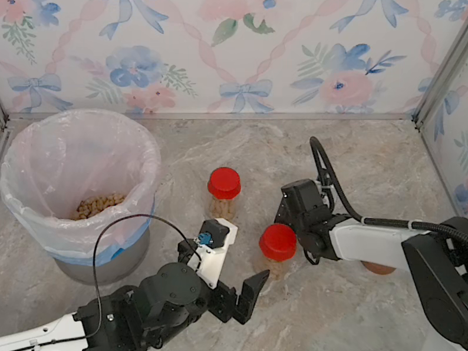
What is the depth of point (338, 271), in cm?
95.2
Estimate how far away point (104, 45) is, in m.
1.088
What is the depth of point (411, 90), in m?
1.211
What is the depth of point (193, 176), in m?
1.109
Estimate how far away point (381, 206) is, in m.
1.049
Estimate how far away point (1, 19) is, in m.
1.038
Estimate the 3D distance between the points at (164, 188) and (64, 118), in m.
0.334
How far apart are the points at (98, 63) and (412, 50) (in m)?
0.796
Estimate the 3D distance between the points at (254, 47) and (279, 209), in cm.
41.9
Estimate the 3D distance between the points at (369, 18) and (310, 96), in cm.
26.0
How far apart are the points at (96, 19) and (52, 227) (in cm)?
56.3
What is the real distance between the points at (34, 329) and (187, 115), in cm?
82.1
